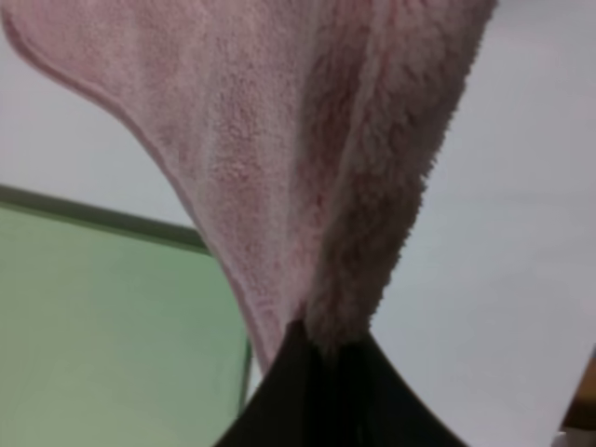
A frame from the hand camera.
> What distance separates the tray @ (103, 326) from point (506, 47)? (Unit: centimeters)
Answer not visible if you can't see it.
31.2
